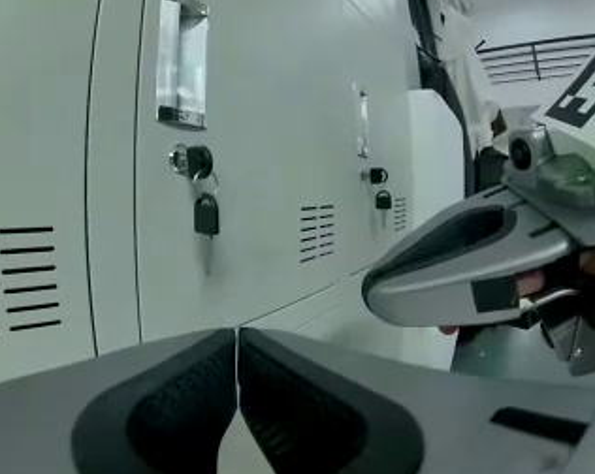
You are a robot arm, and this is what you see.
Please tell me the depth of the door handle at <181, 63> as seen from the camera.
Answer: ~16.9 cm.
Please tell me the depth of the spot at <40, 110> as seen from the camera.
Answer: ~10.5 cm.
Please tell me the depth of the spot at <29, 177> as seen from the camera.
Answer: ~10.8 cm.
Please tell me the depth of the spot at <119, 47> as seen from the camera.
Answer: ~13.2 cm.
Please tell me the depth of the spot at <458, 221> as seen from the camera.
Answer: ~17.1 cm.
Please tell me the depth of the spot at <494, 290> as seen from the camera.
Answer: ~12.2 cm.
